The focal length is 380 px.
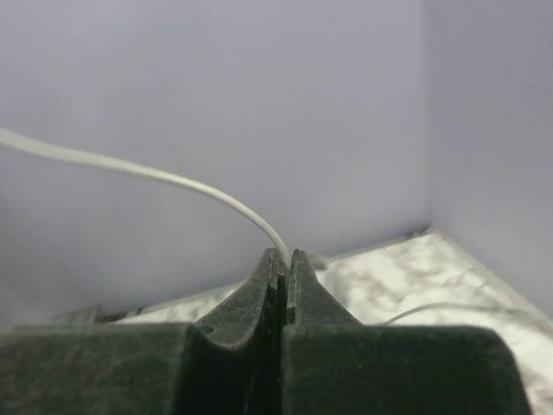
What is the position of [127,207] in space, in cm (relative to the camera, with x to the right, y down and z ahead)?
(-27.5, 0.1, 71.4)

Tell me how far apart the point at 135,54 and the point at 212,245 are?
1.228ft

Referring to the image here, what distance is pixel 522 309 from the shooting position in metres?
0.574

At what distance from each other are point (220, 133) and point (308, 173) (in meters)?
0.189

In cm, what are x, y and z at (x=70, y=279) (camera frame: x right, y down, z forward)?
(-39.9, 14.0, 75.1)

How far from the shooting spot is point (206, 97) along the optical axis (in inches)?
26.01

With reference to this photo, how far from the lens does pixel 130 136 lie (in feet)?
2.174

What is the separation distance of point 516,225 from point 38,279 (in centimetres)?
86.2

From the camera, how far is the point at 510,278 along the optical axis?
2.034 feet

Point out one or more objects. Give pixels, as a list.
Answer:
- white cable [150,173]

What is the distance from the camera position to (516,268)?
59.8 centimetres

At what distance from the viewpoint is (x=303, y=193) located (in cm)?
77.2

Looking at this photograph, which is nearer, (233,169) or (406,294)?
(406,294)

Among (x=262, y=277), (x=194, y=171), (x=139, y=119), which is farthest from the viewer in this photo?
(x=194, y=171)

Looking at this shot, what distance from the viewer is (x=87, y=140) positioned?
65.3cm

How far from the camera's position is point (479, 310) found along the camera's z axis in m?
0.589

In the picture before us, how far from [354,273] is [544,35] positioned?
488 mm

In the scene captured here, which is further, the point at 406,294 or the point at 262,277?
the point at 406,294
